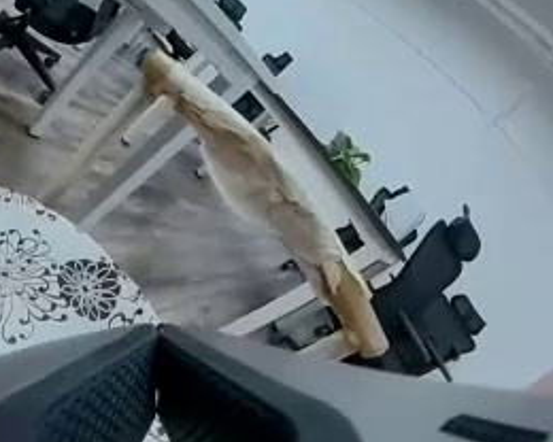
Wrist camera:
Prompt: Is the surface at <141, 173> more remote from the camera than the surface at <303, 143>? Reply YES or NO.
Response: NO.

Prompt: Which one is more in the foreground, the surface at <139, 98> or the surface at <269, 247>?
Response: surface at <139, 98>

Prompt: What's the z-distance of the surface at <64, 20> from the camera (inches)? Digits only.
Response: 32.8

